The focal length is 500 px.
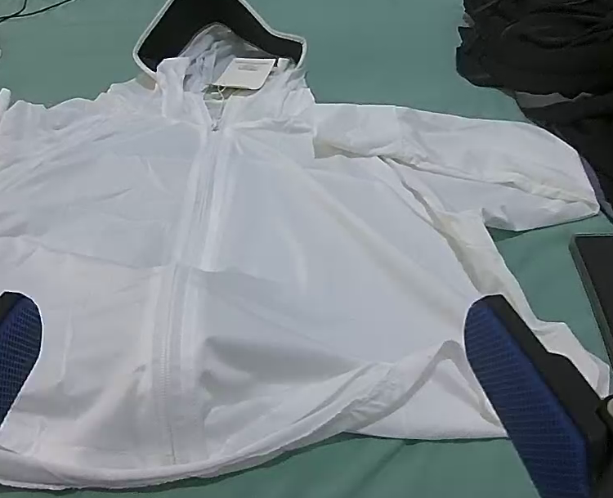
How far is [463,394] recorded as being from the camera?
11.28 inches

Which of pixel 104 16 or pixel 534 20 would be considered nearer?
pixel 534 20

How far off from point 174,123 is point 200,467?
1.176ft

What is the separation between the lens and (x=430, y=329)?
32.7cm

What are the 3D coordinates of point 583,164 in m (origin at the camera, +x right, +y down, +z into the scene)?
(0.281, -0.072, 0.451)

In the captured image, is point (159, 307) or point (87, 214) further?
point (87, 214)

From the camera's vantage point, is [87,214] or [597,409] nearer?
[597,409]

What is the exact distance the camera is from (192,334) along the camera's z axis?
0.27 meters

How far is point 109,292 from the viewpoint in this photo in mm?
340

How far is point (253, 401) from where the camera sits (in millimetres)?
277

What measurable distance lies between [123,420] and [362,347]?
0.15 meters

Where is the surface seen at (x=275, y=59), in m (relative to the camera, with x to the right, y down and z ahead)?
(-0.036, -0.229, 0.582)

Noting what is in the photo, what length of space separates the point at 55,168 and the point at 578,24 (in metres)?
0.63

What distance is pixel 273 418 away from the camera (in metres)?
0.27

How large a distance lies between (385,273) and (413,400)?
10.9 centimetres

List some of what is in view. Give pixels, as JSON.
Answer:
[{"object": "white hooded jacket", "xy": [193, 253]}]

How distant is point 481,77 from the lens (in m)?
0.59

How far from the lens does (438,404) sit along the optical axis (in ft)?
0.93
